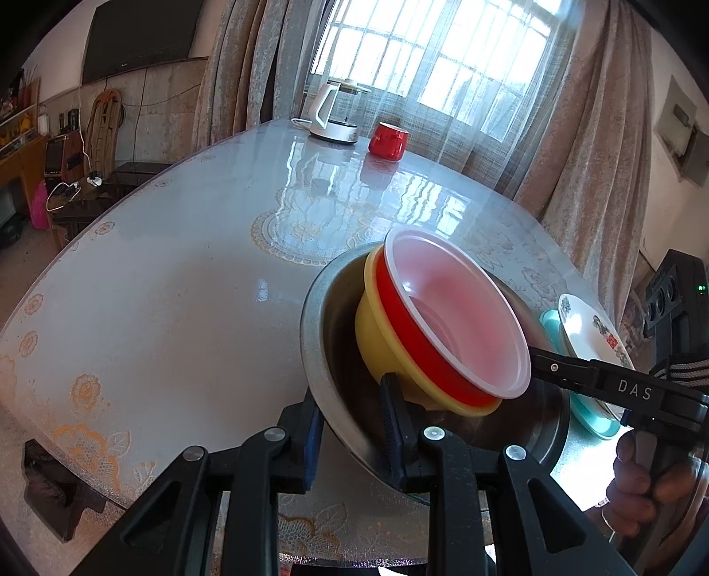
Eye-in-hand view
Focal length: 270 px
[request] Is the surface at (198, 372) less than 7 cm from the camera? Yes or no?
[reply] No
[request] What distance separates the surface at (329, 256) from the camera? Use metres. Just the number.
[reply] 0.258
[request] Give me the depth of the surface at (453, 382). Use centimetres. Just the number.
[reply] 10.1
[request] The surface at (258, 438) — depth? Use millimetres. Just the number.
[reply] 72
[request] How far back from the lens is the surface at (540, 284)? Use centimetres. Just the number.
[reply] 39.4
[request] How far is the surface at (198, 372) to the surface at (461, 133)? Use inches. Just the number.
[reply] 49.2
